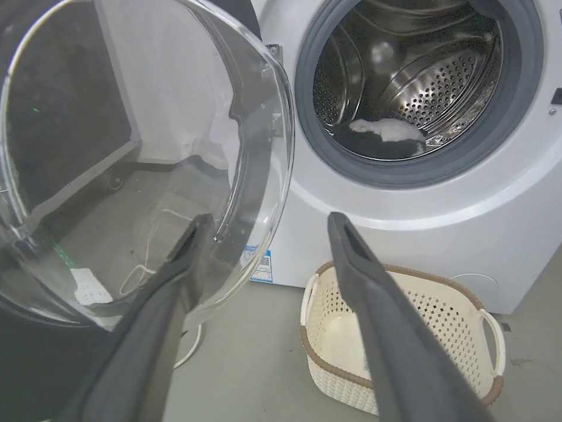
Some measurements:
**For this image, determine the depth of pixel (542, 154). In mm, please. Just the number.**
435

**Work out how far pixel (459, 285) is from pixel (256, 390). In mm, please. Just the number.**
426

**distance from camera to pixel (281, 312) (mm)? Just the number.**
683

